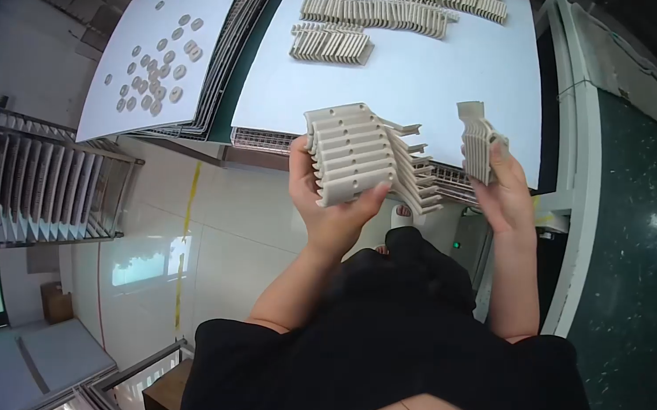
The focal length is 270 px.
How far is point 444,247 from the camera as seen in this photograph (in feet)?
4.157

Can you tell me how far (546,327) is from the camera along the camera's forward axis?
41.3cm

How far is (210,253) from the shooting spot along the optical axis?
5.295 feet

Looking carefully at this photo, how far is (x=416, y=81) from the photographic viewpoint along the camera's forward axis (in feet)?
1.435

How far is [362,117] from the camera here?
0.202 m

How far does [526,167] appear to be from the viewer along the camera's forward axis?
0.393 metres

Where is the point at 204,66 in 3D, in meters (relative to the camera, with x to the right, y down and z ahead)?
(-0.273, -0.300, 0.485)

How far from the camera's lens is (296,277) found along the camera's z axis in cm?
28.9

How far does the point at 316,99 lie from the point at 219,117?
275 mm

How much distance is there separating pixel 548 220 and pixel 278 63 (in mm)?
759

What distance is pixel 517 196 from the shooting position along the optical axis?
9.91 inches

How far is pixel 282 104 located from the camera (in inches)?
18.74

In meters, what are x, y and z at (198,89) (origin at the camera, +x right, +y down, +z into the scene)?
(-0.277, -0.244, 0.484)

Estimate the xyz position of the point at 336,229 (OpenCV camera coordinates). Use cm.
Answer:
(0.7, 2.0, 22.4)
